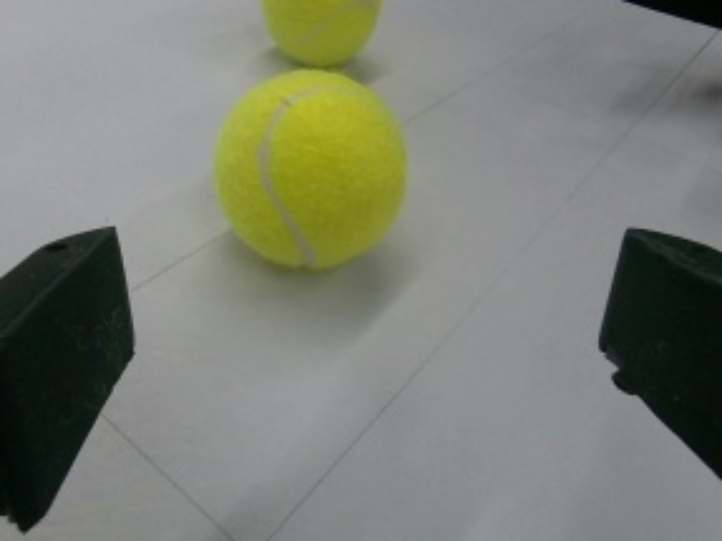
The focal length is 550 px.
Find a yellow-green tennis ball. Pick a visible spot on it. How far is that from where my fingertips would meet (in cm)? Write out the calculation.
Where the fingertips would meet: pixel (355, 278), depth: about 10.8 cm
Yellow-green tennis ball: pixel (318, 28), depth: about 28.7 cm
Ahead = object depth - fingertip depth = 28.7 - 10.8 = 17.9 cm
Right of the fingertips: about -1.2 cm
Down from the fingertips: about -14.0 cm
Distance = sqrt(ahead^2 + right^2 + down^2) = sqrt(17.9^2 + (-1.2)^2 + (-14.0)^2) = 22.8 cm
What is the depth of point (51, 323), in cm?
7.3
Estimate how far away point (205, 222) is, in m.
0.215
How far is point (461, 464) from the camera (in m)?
0.156
